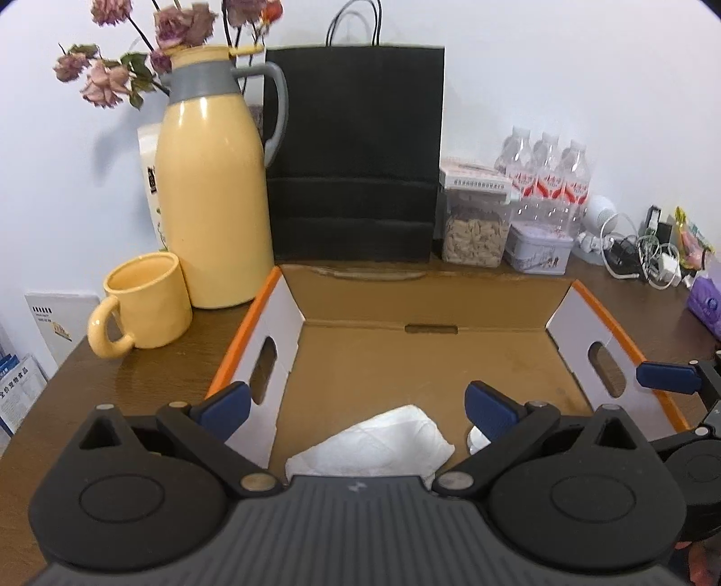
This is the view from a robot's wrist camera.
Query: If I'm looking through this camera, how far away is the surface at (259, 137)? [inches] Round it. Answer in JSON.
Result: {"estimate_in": 14}
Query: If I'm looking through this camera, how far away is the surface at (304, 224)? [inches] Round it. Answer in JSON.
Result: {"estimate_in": 19}
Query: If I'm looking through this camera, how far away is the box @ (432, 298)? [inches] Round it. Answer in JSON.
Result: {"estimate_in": 13}
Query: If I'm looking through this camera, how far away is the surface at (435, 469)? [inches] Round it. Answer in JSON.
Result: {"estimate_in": 9}
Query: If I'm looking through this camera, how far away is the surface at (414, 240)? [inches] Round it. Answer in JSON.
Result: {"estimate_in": 19}
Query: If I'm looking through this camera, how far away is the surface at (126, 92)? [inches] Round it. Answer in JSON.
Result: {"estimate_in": 12}
